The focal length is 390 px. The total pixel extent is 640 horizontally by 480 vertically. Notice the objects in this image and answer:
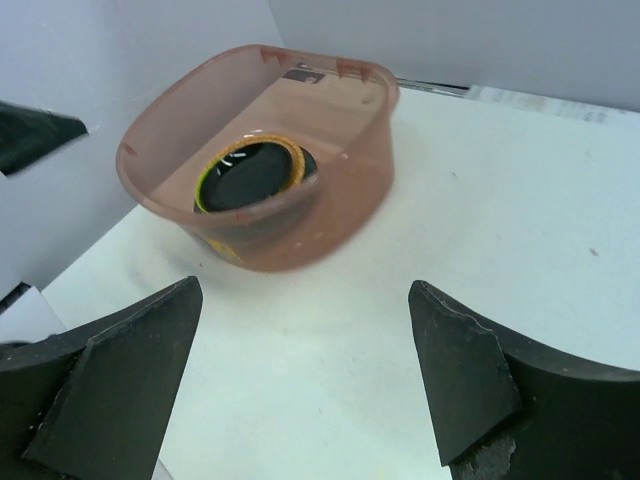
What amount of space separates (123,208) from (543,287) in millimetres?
754

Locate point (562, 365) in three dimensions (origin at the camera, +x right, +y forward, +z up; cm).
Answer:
(4.6, 7.3, -2.3)

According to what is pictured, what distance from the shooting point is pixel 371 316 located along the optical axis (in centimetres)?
47.8

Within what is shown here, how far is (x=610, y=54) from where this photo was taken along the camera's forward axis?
1.726ft

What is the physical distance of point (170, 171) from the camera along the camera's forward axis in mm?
720

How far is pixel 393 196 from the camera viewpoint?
0.58 metres

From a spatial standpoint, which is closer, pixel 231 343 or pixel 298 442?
pixel 298 442

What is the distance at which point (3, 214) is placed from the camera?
64.9 centimetres

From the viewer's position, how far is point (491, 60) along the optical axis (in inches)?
25.25

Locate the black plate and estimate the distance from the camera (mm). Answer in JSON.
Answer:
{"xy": [249, 173], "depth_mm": 591}

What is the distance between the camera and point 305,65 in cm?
62.1

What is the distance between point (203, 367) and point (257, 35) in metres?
0.72

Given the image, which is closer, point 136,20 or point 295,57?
point 295,57

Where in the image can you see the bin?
(329, 190)

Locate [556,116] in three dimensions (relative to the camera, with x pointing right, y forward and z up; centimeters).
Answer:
(35.5, 58.2, 19.5)

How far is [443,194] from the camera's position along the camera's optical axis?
55.6 cm

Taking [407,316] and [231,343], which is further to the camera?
[231,343]

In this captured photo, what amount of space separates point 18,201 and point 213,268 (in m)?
0.37

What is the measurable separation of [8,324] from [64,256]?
0.15 meters
